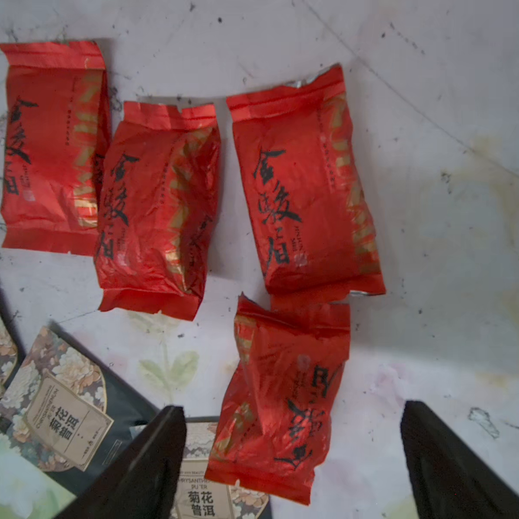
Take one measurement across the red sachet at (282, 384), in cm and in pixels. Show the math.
Physical size: about 8.5 cm
Opposite edges: (262, 491), (296, 314)
Apparent size = sqrt((296 - 262)^2 + (491 - 314)^2) = 180 px
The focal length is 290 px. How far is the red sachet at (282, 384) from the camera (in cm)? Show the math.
Depth = focal length * physical size / apparent size = 290 * 8.5 / 180 = 13.7 cm
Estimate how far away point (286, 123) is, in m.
0.127
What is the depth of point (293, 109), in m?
0.128
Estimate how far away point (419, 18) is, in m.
0.136
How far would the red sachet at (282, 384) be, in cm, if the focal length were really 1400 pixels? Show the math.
Depth = focal length * physical size / apparent size = 1400 * 8.5 / 180 = 66.1 cm
